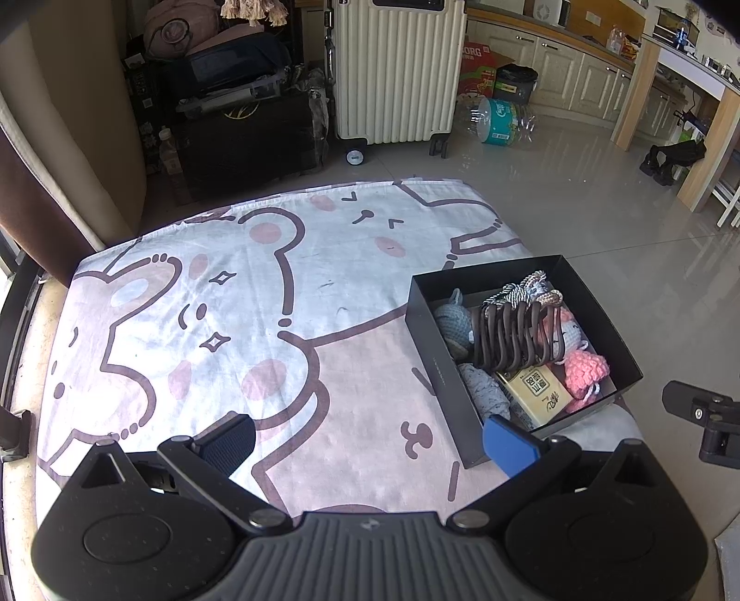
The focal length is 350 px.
Q: How far away does the cartoon blanket at 195,296 sit from the point where this was shot? Reply in plain English.
A: Around 395 millimeters.
Q: Find the depth of the spot at 370,117. Reply in plain English.
A: It's roughly 806 millimeters from the lens.
Q: Give an estimate of the distance between the spot at 144,93 and the spot at 370,117. Reply in plain English.
A: About 716 millimeters apart.
Q: How far is the spot at 573,125 from me, looking through this camera? Reply in plain English.
A: Its depth is about 1340 millimeters.
Q: Is the spot at 152,110 nearer to the point the photo was taken from than the spot at 471,382? True or false?
A: False
